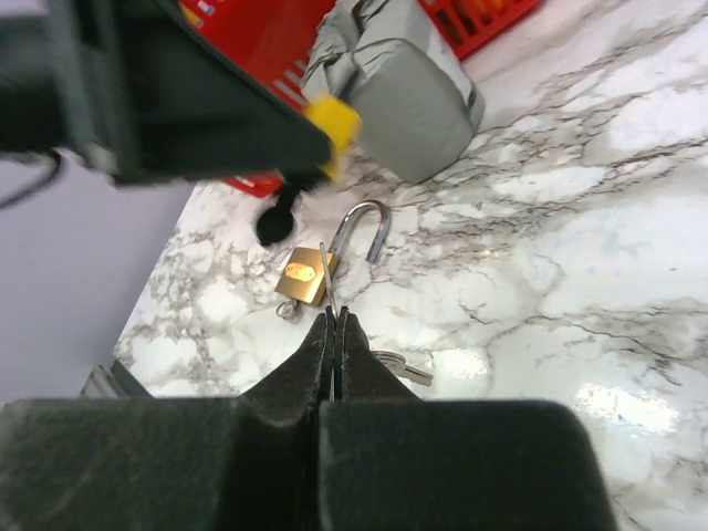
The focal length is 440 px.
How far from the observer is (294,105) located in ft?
1.414

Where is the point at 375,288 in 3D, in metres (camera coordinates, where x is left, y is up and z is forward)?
(-0.015, -0.017, 0.361)

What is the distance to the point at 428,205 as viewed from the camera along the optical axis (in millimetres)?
360

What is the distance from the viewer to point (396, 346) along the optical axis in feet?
1.051

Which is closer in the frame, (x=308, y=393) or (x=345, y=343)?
(x=308, y=393)

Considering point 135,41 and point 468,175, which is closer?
point 135,41

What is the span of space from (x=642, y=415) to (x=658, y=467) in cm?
2.3

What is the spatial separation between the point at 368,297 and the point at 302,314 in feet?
0.271

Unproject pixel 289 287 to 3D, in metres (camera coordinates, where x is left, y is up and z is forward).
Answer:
(0.066, -0.019, 0.422)

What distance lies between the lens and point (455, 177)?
353 millimetres

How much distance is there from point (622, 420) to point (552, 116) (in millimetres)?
212

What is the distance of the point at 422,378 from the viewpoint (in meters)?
0.291

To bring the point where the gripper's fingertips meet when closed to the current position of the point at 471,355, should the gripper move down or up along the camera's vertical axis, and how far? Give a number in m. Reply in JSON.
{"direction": "down", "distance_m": 0.036}

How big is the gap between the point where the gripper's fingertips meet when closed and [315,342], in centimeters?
3.5

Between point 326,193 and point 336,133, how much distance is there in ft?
0.918

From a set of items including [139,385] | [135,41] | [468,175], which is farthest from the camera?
[139,385]

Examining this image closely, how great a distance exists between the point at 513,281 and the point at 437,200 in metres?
0.105

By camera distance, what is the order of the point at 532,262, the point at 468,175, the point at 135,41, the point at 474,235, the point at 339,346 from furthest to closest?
the point at 468,175
the point at 474,235
the point at 532,262
the point at 135,41
the point at 339,346

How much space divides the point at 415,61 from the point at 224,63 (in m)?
0.166

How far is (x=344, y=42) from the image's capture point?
32.9cm

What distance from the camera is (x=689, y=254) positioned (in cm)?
21.8

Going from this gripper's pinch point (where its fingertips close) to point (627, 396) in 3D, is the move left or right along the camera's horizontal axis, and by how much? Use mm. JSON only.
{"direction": "right", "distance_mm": 139}

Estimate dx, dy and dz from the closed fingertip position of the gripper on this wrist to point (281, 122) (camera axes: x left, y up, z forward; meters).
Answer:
(0.026, 0.081, 0.034)

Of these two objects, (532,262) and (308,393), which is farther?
(532,262)

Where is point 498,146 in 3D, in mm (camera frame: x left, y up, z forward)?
(-109, 94, 335)

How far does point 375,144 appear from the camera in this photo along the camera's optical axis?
0.342 m

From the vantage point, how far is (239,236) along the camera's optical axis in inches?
22.75
